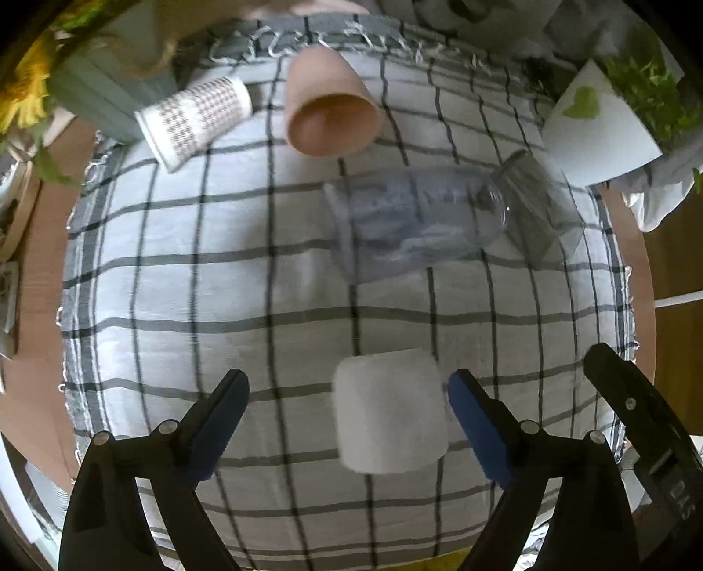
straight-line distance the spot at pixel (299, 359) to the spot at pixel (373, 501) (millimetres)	135
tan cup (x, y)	(327, 110)
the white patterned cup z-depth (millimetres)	155
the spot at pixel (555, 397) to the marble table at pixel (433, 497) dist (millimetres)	Not found
